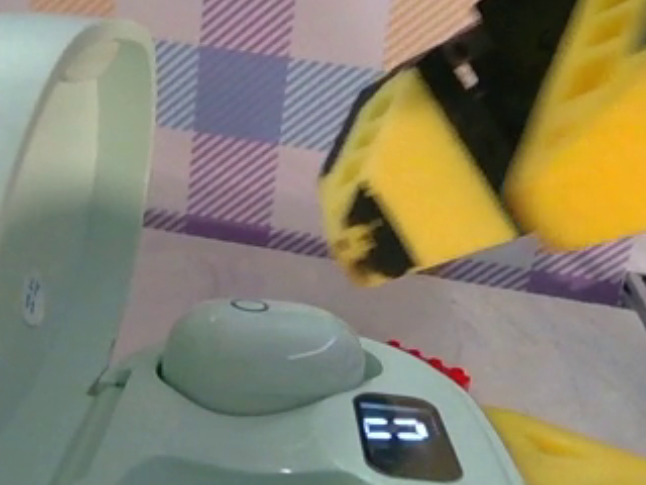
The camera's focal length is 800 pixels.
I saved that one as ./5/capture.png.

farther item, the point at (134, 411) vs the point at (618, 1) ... point at (618, 1)
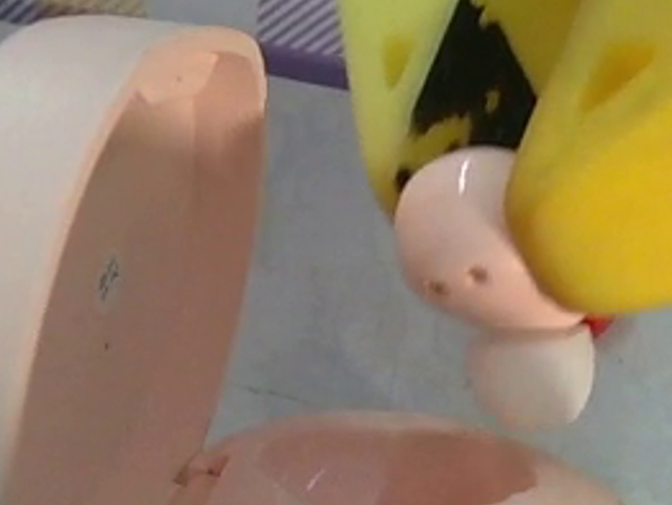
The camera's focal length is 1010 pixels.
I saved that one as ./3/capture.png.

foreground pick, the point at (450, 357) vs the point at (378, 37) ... point at (378, 37)
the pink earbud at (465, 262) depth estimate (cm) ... 7.9
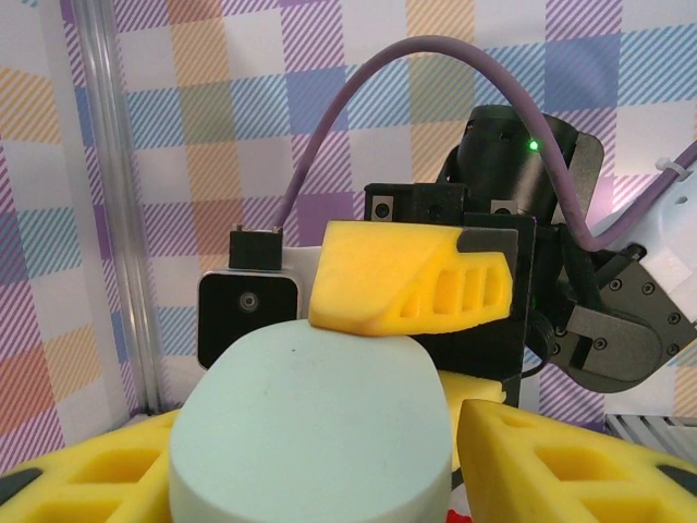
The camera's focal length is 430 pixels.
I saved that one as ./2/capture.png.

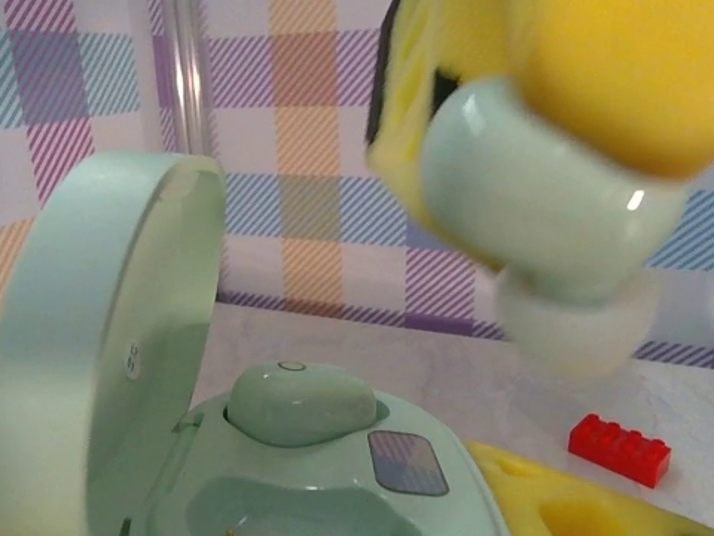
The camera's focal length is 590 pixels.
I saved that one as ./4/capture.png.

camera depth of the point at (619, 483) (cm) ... 44.1
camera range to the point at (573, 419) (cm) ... 52.3
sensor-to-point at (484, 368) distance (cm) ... 60.7
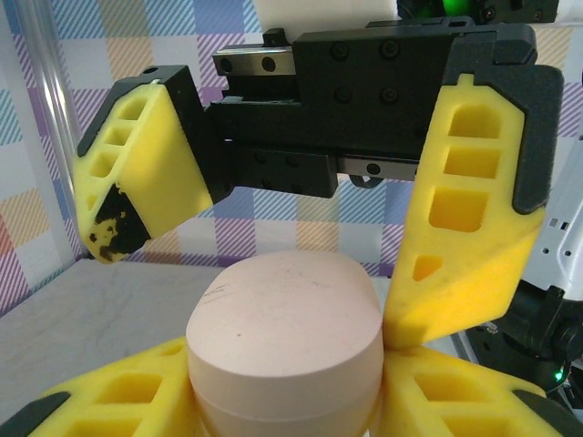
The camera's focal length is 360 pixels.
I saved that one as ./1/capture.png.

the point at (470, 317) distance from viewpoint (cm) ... 7.5
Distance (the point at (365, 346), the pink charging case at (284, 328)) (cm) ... 1.4
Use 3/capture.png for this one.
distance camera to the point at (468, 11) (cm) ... 8.9
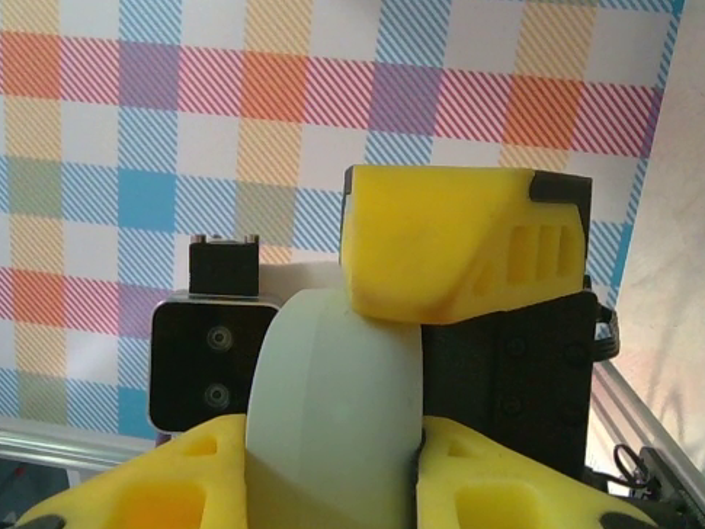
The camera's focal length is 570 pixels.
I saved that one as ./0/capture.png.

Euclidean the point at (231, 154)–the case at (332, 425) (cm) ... 73.8
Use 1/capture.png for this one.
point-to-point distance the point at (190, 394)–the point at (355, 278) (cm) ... 4.3
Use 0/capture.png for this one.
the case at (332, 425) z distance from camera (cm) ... 8.3
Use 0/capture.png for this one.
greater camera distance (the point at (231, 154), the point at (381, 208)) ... point at (231, 154)
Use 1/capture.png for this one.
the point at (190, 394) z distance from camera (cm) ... 6.8
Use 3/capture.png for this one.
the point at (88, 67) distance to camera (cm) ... 5.7
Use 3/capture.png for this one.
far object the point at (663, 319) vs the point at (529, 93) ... point at (663, 319)
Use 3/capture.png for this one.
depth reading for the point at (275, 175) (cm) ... 58.0
